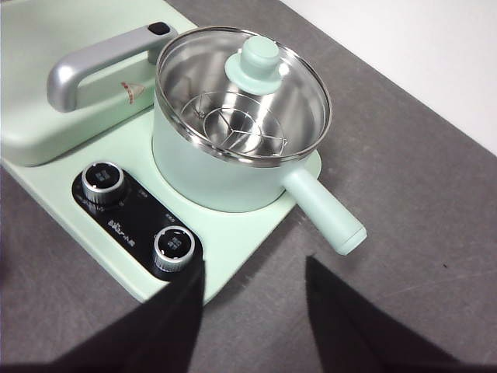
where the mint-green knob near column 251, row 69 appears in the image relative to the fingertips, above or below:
above
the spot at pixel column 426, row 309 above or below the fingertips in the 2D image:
below
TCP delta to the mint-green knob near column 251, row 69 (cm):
left by 0, up by 6 and forward by 18
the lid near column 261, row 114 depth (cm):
37
